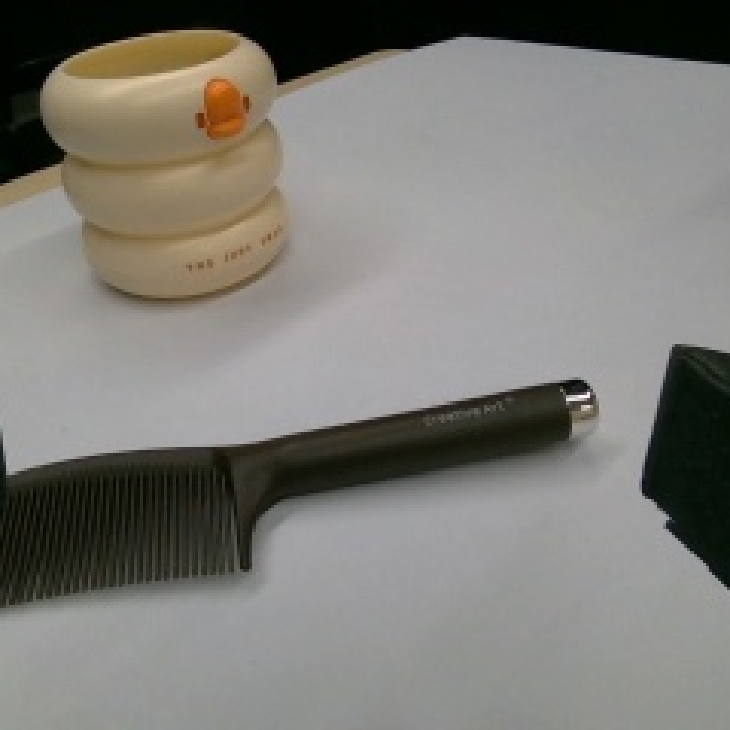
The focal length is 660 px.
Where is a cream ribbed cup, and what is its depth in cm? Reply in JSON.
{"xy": [156, 98], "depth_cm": 25.0}
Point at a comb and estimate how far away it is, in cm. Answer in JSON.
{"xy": [126, 518], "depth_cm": 19.9}
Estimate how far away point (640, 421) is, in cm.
22.0
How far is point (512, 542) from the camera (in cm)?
18.8
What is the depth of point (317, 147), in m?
0.445
